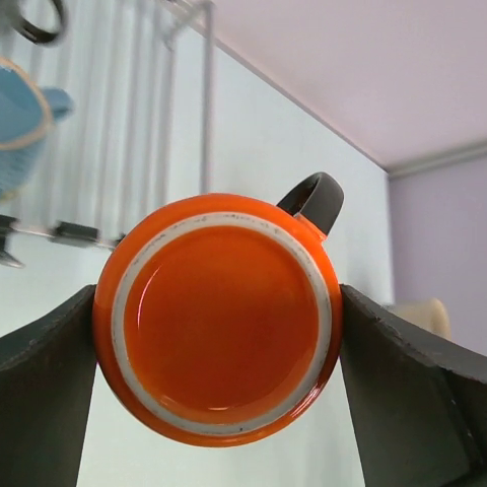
### The dish rack near <98, 180> would vanish from the frame earliest under a pan in which direction, left or right?
right

### Moving the dish rack near <98, 180> the least distance sideways to touch a side border, which border, left or right, would it touch?
left

